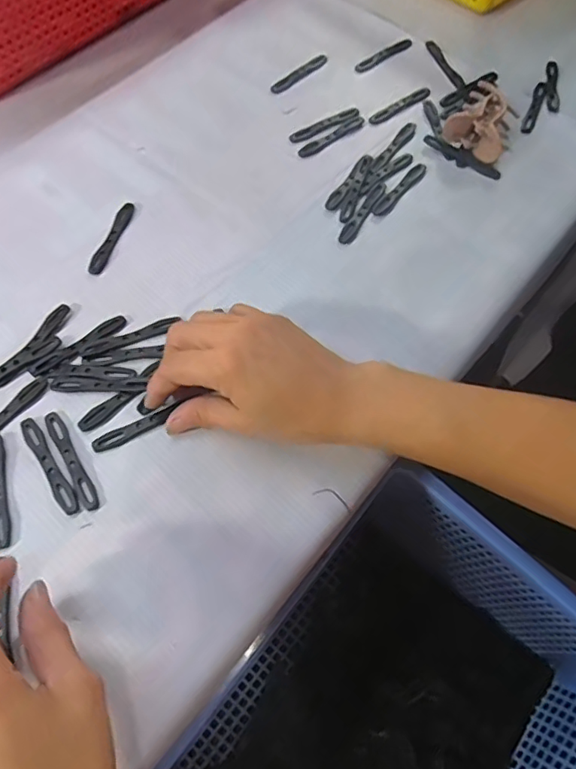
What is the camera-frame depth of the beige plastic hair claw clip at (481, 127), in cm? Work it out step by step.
Edges: (498, 88), (464, 149)
Actual size across the view ≈ 5.7 cm
Apparent size = √((498 - 464)² + (149 - 88)²) = 70 px
Focal length ≈ 550 px
Depth = focal length · actual size / apparent size = 550 · 5.7 / 70 = 44.8 cm
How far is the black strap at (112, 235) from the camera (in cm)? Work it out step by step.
Edges: (131, 202), (91, 275)
Actual size across the view ≈ 6.1 cm
Apparent size = √((131 - 91)² + (275 - 202)²) = 83 px
Depth = focal length · actual size / apparent size = 550 · 6.1 / 83 = 40.4 cm
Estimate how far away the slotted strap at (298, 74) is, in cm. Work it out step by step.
Edges: (271, 92), (326, 56)
Actual size across the view ≈ 6.0 cm
Apparent size = √((326 - 271)² + (92 - 56)²) = 66 px
Depth = focal length · actual size / apparent size = 550 · 6.0 / 66 = 50.0 cm
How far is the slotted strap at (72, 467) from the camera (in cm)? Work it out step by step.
Edges: (50, 412), (95, 510)
Actual size across the view ≈ 6.4 cm
Apparent size = √((95 - 50)² + (510 - 412)²) = 108 px
Depth = focal length · actual size / apparent size = 550 · 6.4 / 108 = 32.6 cm
